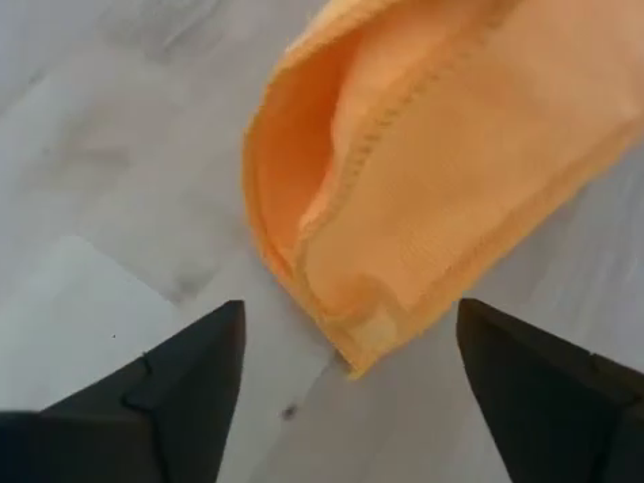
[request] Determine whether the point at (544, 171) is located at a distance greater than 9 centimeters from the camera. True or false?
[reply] true
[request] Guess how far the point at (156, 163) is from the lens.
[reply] The point at (156, 163) has a depth from the camera of 15.1 centimeters.
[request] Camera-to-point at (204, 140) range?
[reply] By my estimate, the point at (204, 140) is 15.6 centimeters from the camera.
